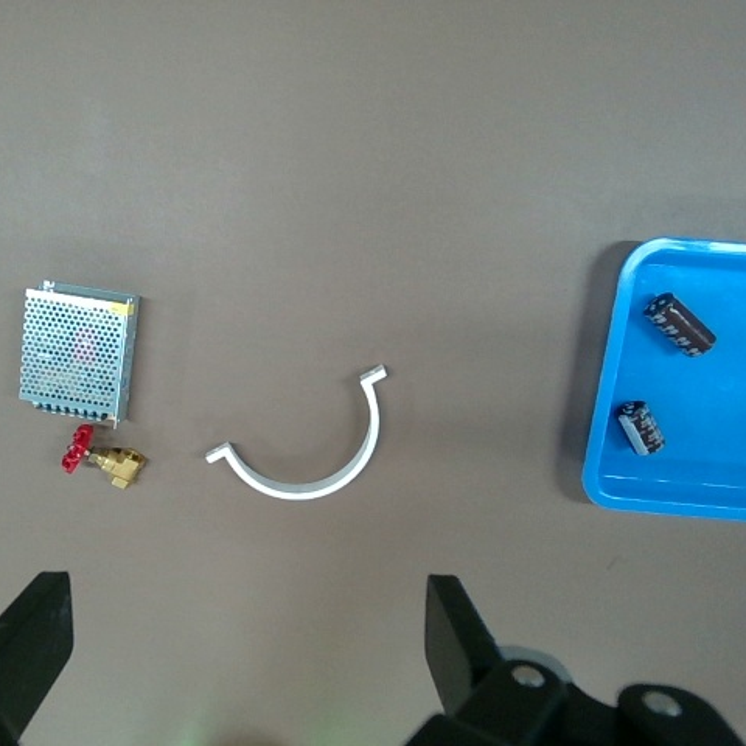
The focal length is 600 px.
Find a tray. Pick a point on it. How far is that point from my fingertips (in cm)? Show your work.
Where the fingertips would meet: pixel (248, 607), depth ≈ 16.4 cm
Tray: pixel (714, 400), depth ≈ 59.5 cm
Forward = object depth − fingertip depth = 59.5 − 16.4 = 43.1 cm
Right of the fingertips ≈ 43.7 cm
Down from the fingertips ≈ -4.2 cm
Distance = √(forward² + right² + down²) = √(43.1² + 43.7² + (-4.2)²) = 61.5 cm
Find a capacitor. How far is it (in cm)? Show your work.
Location: (679, 325)
Edges: (654, 300), (706, 351)
Size in pixels = √((706 − 654)² + (351 − 300)²) = 73 px
Physical size ≈ 6.9 cm
Distance = focal length × physical size / size in pixels = 600 × 6.9 / 73 = 56.7 cm
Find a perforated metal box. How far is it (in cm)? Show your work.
Location: (80, 330)
Edges: (21, 345), (131, 358)
Size in pixels = √((131 − 21)² + (358 − 345)²) = 111 px
Physical size ≈ 10.7 cm
Distance = focal length × physical size / size in pixels = 600 × 10.7 / 111 = 57.8 cm
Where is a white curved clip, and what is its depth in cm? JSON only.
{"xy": [310, 490], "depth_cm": 61.4}
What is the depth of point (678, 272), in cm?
57.2
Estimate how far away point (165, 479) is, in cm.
63.8
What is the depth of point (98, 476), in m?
0.640
